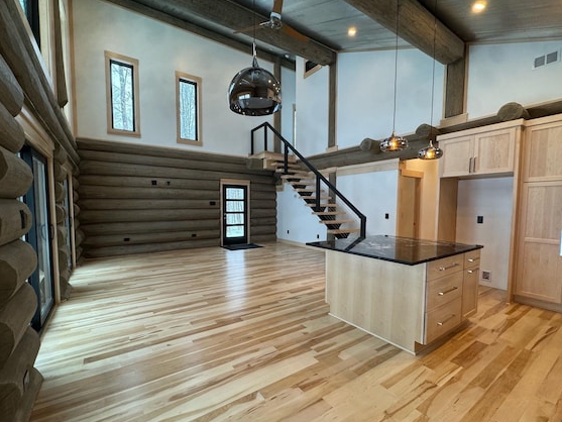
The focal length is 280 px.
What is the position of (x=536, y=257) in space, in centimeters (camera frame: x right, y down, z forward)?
(337, 63, 367)

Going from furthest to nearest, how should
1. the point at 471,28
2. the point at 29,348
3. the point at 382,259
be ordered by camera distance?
the point at 471,28
the point at 382,259
the point at 29,348

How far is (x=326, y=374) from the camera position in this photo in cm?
216

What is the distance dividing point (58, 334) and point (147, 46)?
6854 millimetres

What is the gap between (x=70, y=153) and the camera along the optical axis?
496 centimetres

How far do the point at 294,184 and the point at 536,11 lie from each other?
16.9 feet

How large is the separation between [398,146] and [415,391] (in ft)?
8.85

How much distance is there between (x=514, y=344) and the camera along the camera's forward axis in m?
2.65

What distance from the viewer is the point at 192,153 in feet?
25.4

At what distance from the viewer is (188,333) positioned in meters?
2.80

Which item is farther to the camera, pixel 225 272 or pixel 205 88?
pixel 205 88

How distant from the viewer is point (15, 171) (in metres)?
1.66

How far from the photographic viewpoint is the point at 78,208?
5743 millimetres

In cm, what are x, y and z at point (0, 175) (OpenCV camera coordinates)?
(-143, -18, 144)

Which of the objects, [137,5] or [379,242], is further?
[137,5]

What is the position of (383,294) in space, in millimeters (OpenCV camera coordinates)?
(1024, 831, 2751)

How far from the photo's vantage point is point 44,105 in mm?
2727

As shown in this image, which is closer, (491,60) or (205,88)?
(491,60)

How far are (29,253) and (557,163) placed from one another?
5.41 meters

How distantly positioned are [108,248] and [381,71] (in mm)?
7424

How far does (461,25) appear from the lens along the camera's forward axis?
4104 millimetres

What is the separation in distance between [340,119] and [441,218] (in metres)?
3.64

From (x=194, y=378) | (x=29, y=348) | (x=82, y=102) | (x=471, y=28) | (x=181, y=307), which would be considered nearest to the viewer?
(x=29, y=348)
